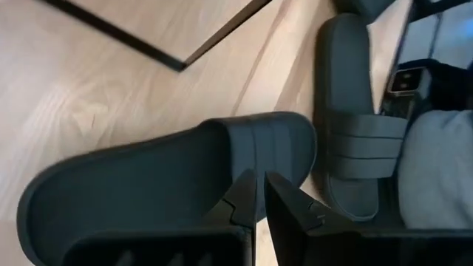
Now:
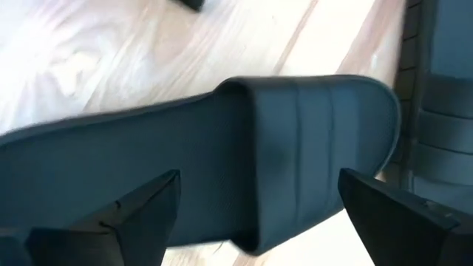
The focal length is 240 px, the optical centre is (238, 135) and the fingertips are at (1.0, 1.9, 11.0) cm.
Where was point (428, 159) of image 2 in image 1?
[336, 164]
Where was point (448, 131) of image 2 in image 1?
[346, 145]
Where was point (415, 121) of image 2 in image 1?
[327, 139]
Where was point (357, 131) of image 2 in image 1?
[290, 148]
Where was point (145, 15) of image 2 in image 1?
[142, 75]
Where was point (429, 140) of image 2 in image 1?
[335, 152]
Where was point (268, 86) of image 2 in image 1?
[234, 122]
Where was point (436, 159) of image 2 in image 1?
[340, 164]
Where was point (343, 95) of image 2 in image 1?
[279, 124]
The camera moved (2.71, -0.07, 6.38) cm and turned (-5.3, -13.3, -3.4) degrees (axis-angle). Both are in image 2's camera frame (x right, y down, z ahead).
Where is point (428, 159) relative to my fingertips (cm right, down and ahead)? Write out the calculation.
In image 1: (336, 164)
Lens distortion: small
Corrected for the turn = (336, 164) rotated by (5.3, 13.3, 3.4) degrees = (406, 152)
Shift in x = 406 - 428 = -22 px
Pixels from centre = 406 - 238 = 168 px
Depth = (focal length · move right - pixels from centre · move ahead) / shift = (240 · 2.71 - 168 · 6.38) / (-22) = (650.4 - 1071.84) / (-22) = -421.44 / (-22) = 19.2 cm
Right of the camera ≈ 15.4 cm
Down from the camera ≈ 1.9 cm
Offset = (right, down, depth) - fingertips = (15.4, 1.9, 19.2) - (1.0, 1.9, 11.0) = (14.4, 0.0, 8.2) cm
Between the fingers? no
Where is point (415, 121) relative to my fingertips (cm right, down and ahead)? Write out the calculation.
In image 1: (327, 139)
Lens distortion: small, but there's too little parallax to triangulate reliably
Depth ≈ 19.2 cm
Right of the camera ≈ 14.4 cm
Down from the camera ≈ -1.2 cm
Offset = (right, down, depth) - fingertips = (14.4, -1.2, 19.2) - (1.0, 1.9, 11.0) = (13.4, -3.1, 8.2) cm
Between the fingers? no
